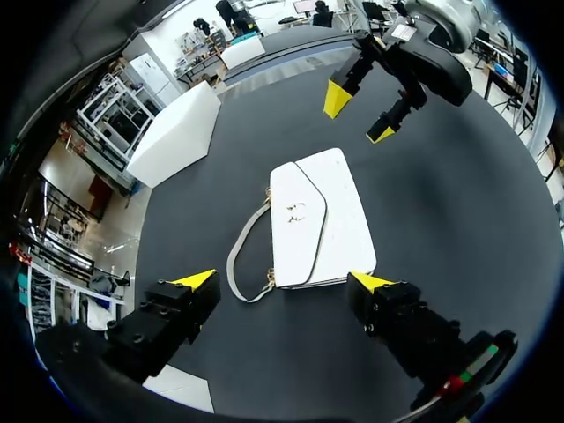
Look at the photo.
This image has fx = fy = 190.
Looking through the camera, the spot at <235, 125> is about 563 mm away.
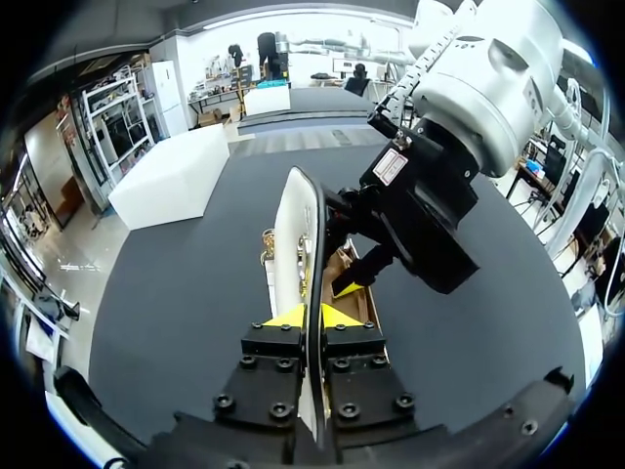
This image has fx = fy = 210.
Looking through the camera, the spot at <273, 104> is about 1260 mm away.
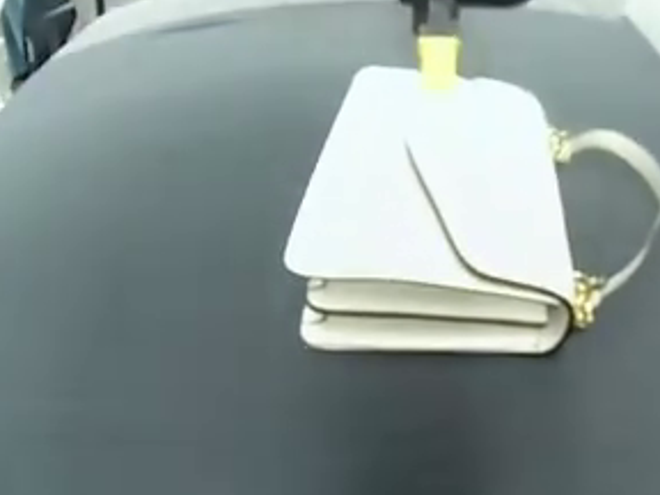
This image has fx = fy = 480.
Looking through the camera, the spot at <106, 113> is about 501 mm away.
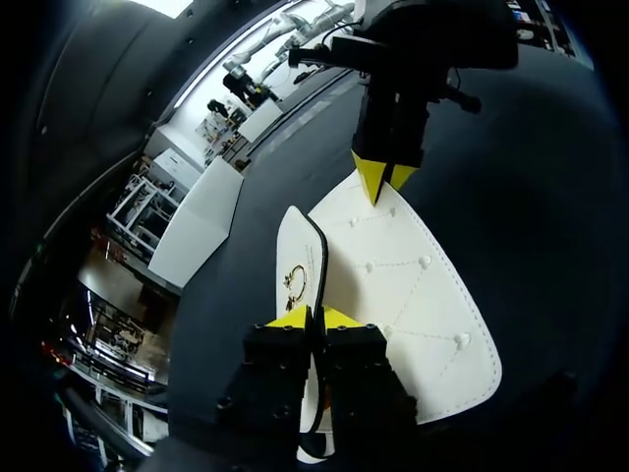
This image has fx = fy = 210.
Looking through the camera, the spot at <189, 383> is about 280 mm away.
